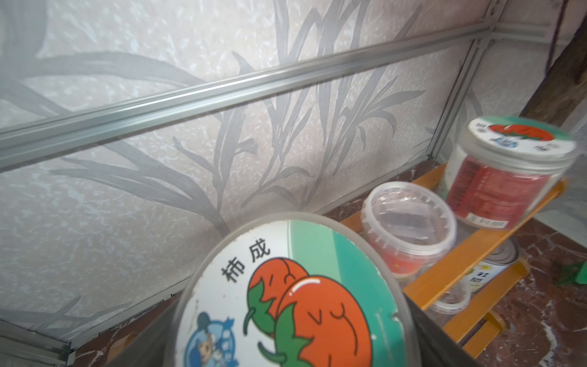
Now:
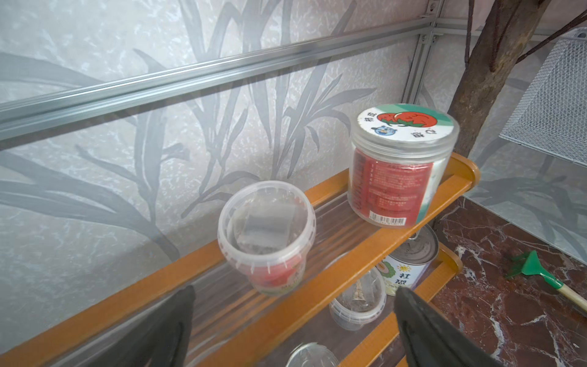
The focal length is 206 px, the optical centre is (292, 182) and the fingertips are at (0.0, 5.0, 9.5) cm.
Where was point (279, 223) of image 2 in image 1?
[416, 219]
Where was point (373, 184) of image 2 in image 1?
[482, 189]
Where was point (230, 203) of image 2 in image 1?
[366, 200]
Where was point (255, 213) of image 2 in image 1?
[392, 209]
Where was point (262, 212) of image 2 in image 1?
[398, 209]
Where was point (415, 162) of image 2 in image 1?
[536, 173]
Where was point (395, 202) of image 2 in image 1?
[503, 207]
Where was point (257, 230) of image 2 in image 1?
[401, 224]
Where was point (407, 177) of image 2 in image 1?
[524, 186]
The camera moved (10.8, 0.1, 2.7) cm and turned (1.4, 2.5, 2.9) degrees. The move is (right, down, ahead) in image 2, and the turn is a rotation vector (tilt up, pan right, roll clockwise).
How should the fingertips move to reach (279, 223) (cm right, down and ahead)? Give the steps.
Same point in image 1: (416, 219)
Lens distortion: small
With the camera's turn undone = (416, 219) rotated by (-1.4, -2.5, -2.9) degrees = (406, 217)
Disparity in x = 406 - 279 = 127 px
Pixels from centre = 406 - 292 = 114 px
Depth = (focal length * move right - pixels from centre * move ahead) / disparity = (206 * 10.8 - 114 * 2.7) / 127 = (2224.8 - 307.8) / 127 = 1917 / 127 = 15.1 cm
Right of the camera ~ -0.9 cm
Down from the camera ~ 2.8 cm
Offset = (right, down, depth) - fingertips = (-0.9, 2.8, 15.1) - (0.0, 5.0, 9.5) = (-0.9, -2.2, 5.6) cm
Between the fingers? no
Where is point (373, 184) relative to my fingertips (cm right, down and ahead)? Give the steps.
Same point in image 1: (482, 189)
Lens distortion: small
With the camera's turn undone = (482, 189) rotated by (-1.4, -2.5, -2.9) degrees = (466, 185)
Disparity in x = 466 - 373 = 93 px
Pixels from centre = 466 - 292 = 174 px
Depth = (focal length * move right - pixels from centre * move ahead) / disparity = (206 * 10.8 - 174 * 2.7) / 93 = (2224.8 - 469.8) / 93 = 1755 / 93 = 18.9 cm
Right of the camera = (x - centre x) * depth / focal length = (373 - 292) * 18.9 / 206 = 7.4 cm
Down from the camera = (y - centre y) * depth / focal length = (184 - 182) * 18.9 / 206 = 0.2 cm
Offset = (right, down, depth) - fingertips = (7.4, 0.2, 18.9) - (0.0, 5.0, 9.5) = (7.4, -4.8, 9.4) cm
Between the fingers? no
